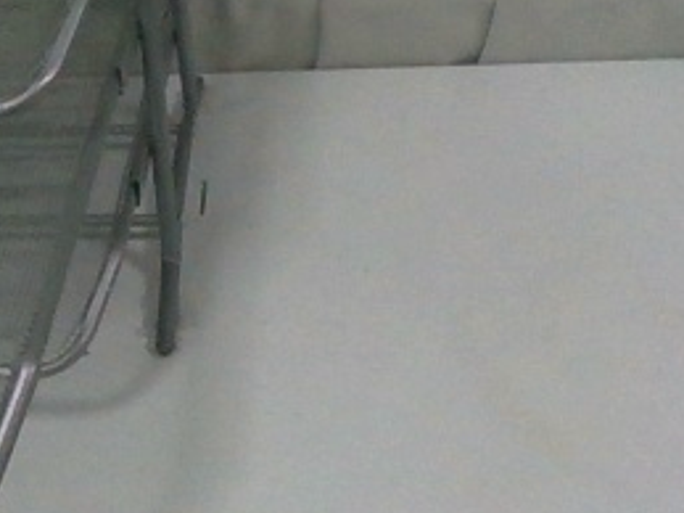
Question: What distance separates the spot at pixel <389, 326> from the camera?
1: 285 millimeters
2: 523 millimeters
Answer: 2: 523 millimeters

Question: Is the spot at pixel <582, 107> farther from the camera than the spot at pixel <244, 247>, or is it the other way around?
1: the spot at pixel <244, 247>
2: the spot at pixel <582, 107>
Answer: 2: the spot at pixel <582, 107>

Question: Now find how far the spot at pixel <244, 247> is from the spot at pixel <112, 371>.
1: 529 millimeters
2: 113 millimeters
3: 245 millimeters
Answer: 2: 113 millimeters

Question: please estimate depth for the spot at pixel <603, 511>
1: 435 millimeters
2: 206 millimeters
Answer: 1: 435 millimeters

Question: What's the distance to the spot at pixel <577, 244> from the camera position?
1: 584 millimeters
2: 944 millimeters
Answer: 1: 584 millimeters

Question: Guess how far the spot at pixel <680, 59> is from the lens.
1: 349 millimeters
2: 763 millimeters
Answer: 2: 763 millimeters

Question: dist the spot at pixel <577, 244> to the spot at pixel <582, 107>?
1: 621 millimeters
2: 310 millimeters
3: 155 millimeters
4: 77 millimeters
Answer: 3: 155 millimeters

